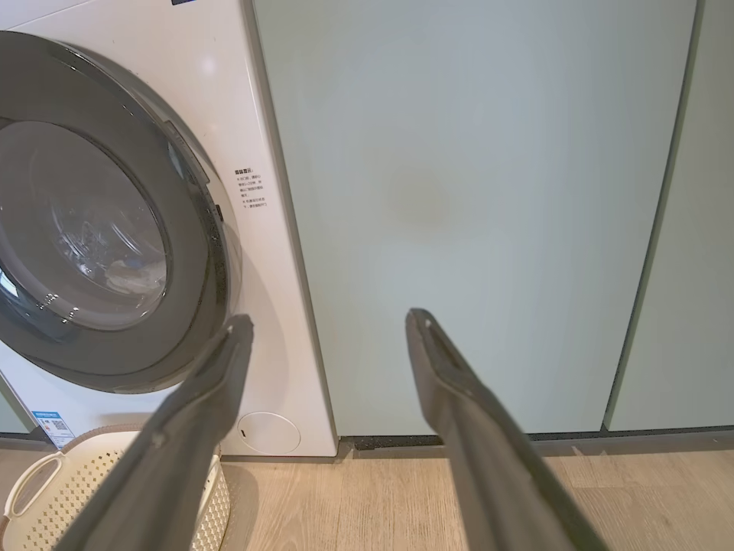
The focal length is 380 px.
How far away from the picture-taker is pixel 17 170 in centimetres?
43.9

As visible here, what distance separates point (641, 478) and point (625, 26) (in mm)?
640

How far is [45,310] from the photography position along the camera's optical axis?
510 millimetres

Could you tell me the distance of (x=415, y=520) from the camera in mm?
567

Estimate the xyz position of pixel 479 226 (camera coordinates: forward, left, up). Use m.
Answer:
(0.444, -0.127, 0.055)

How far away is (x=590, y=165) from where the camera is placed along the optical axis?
41.5 cm

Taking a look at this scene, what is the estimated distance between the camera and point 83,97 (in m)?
0.35

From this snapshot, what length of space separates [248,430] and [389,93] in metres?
0.55

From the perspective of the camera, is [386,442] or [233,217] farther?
[386,442]

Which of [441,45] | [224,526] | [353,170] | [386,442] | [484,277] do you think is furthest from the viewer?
[386,442]

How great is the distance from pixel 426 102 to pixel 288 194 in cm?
17.8

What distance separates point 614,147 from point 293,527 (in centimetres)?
65.7

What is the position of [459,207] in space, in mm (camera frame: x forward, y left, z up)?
(433, -103, 76)

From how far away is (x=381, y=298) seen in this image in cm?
48.8

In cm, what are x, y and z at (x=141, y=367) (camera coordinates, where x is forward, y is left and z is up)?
(50.5, 32.3, -13.3)

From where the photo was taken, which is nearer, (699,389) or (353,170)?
(353,170)

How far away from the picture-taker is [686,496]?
1.914 feet

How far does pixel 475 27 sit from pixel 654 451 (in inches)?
28.14

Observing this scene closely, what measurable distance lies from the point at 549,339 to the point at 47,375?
79.8 cm

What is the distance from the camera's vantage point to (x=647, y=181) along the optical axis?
0.42 m

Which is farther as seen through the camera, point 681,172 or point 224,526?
point 224,526

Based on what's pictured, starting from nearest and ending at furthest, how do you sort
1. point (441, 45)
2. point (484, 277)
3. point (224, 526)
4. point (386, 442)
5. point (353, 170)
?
point (441, 45), point (353, 170), point (484, 277), point (224, 526), point (386, 442)

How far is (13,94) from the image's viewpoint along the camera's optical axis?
35.5 centimetres
